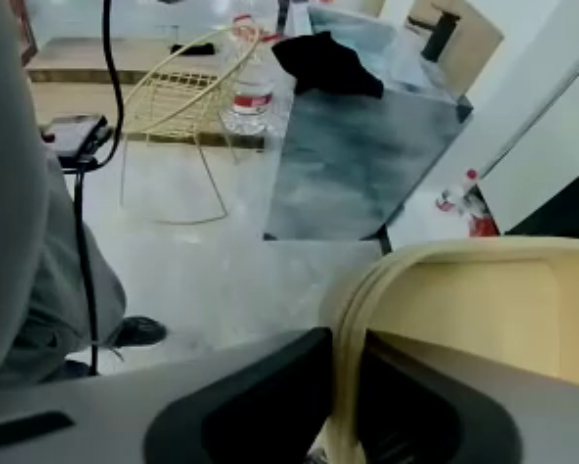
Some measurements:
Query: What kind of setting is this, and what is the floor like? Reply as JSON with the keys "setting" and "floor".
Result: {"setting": "indoor room", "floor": "pale, smooth and shiny"}
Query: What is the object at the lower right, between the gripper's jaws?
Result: the rim of a cream-coloured plastic container
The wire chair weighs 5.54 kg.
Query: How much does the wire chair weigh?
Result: 5.54 kg
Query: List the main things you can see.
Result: gripper, cream container, wire chair, plastic bottles, grey box-shaped unit, black cloth, cable, person's leg and shoe
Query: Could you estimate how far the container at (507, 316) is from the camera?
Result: 13.5cm
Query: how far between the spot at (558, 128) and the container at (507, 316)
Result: 88.7cm
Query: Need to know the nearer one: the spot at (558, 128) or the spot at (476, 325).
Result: the spot at (476, 325)
